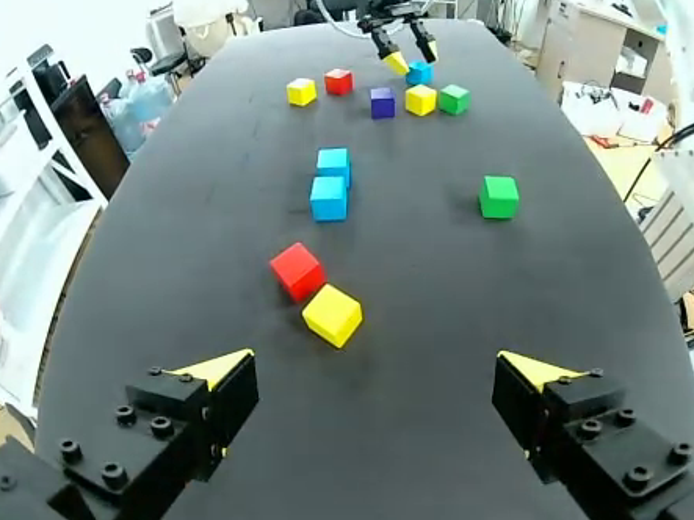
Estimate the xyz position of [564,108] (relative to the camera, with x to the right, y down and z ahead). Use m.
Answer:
(1.254, -0.864, 1.458)

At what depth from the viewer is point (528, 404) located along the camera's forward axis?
0.249 feet

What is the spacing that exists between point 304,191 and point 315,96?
0.205 meters

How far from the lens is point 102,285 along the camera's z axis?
0.304 meters

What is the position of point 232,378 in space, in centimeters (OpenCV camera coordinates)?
(-3.6, 3.7, 9.4)

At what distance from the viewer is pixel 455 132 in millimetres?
382

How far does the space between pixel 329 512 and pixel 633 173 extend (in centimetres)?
212.8

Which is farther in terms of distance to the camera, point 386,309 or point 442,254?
point 442,254

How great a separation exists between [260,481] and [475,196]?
326 millimetres

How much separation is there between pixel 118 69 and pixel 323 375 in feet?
9.236

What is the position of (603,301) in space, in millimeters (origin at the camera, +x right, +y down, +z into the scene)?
(235, 44, 236)

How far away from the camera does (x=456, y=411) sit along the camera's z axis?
212 mm

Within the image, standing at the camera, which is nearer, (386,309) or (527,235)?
(386,309)

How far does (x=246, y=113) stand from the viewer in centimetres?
45.7

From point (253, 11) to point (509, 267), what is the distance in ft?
9.664

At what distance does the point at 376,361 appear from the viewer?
24.1cm

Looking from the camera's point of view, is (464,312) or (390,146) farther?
(390,146)

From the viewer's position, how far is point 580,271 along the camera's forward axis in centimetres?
25.6

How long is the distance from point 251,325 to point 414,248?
0.518 ft

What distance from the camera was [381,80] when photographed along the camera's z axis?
1.557 ft

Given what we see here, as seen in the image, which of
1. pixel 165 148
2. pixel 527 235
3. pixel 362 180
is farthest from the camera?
pixel 165 148

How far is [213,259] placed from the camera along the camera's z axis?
0.309 m

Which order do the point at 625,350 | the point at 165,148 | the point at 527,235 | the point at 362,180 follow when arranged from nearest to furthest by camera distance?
the point at 625,350 < the point at 527,235 < the point at 362,180 < the point at 165,148
